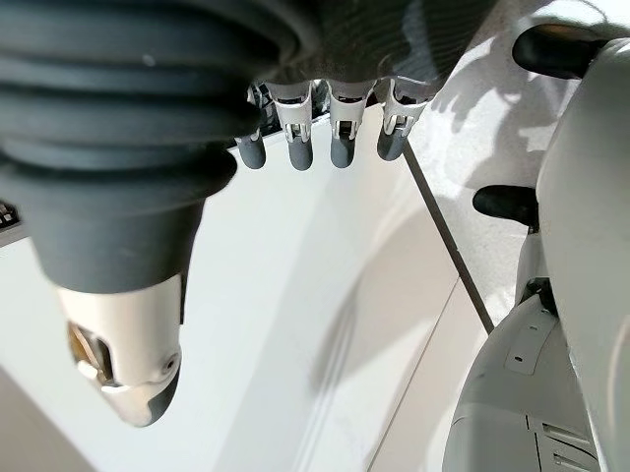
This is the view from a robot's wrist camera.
Let me know whether the spot at pixel column 376, row 252 is farther from the camera than 29 centimeters. True or false?
Answer: True
What's the camera depth reading for the spot at pixel column 130, row 389 (centimeters)?
Answer: 7.7
Is the spot at pixel column 132, row 53 nearer the camera than the spot at pixel column 162, row 311, or is it the reverse?
Answer: spot at pixel column 132, row 53
How far into the scene is the spot at pixel column 142, row 90, counting from the camera (centimeters)?
Answer: 4.5
Give the depth of the spot at pixel column 130, row 350 relative to the camera. [centimeters]
Answer: 7.1
What's the depth to the spot at pixel column 428, row 132 (centimeters)?
Answer: 78.6
